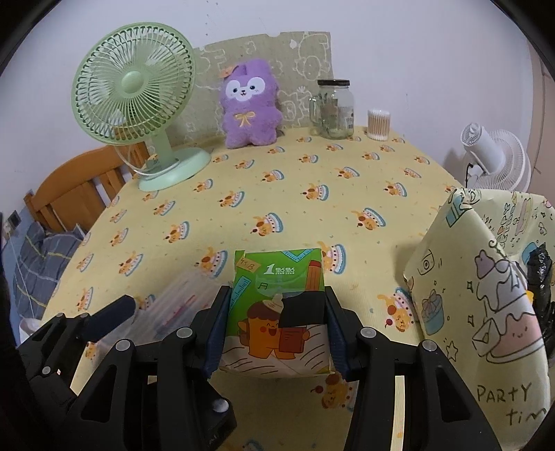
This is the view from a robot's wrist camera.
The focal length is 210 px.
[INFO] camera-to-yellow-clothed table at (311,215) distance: 0.246 m
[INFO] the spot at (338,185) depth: 0.286 m
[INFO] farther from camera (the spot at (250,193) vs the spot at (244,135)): The spot at (244,135)
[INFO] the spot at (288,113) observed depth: 0.493 m
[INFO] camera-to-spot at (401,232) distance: 0.206 m
